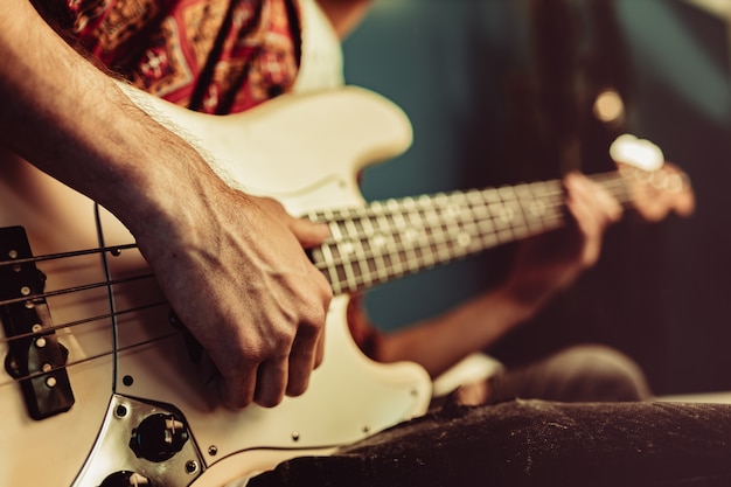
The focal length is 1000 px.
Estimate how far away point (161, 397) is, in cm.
42.2
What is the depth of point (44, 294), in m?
0.40
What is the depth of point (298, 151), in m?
0.51
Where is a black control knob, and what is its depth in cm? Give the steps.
Position in the image: (159, 437)
Edge pixels: (131, 447), (186, 428)
Apparent size = sqrt((186 - 131)^2 + (447 - 428)^2) = 58 px
Real size: about 2.4 cm
Depth = focal length * real size / apparent size = 1000 * 2.4 / 58 = 41.4 cm
